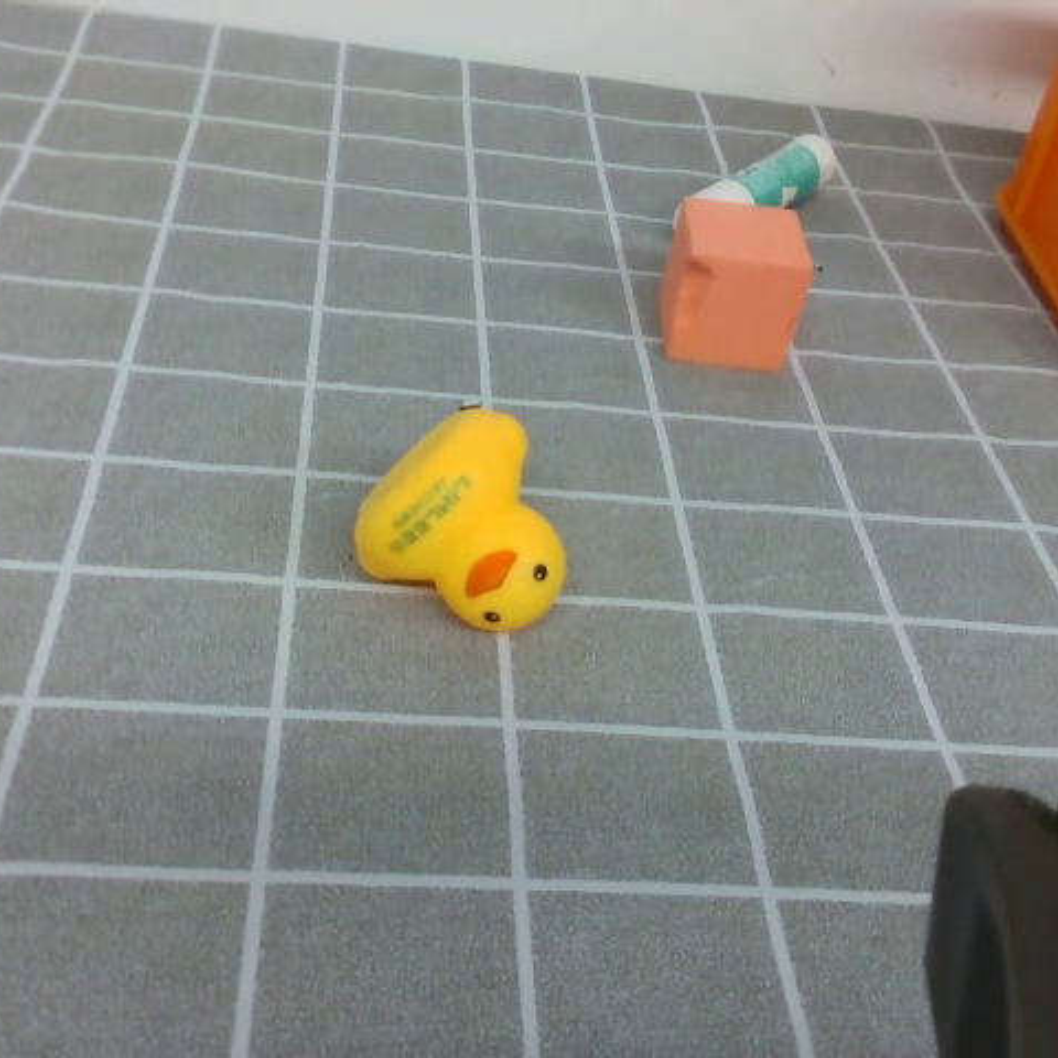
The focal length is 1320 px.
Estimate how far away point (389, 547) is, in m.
0.30
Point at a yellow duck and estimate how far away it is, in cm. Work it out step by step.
Position in the image: (461, 532)
Opposite edges: (390, 471), (564, 556)
Size in the image = sqrt((564 - 390)^2 + (556 - 471)^2) = 194 px
True size ≈ 4.5 cm
Depth = focal length * true size / size in the image = 1320 * 4.5 / 194 = 30.6 cm
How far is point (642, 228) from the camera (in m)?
0.47
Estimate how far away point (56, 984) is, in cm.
23.0
